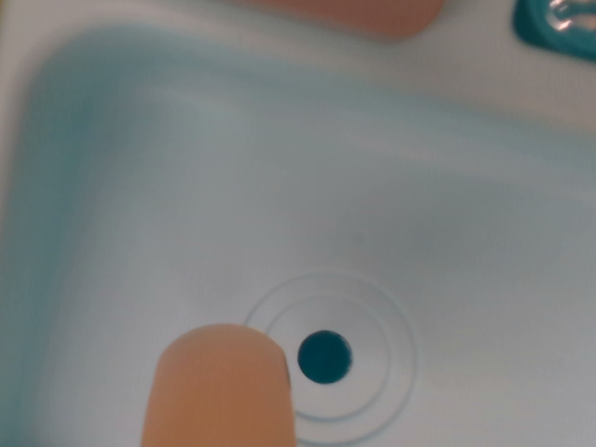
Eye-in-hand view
Give your best guess for how wide the drain at column 324, row 356 is.

About 18 mm across.

Checking: how far is the drain at column 324, row 356 from my camera right now?

The depth is 259 mm.

Please tell me the depth of the sink at column 63, row 158 as seen from the camera.

Its depth is about 230 mm.

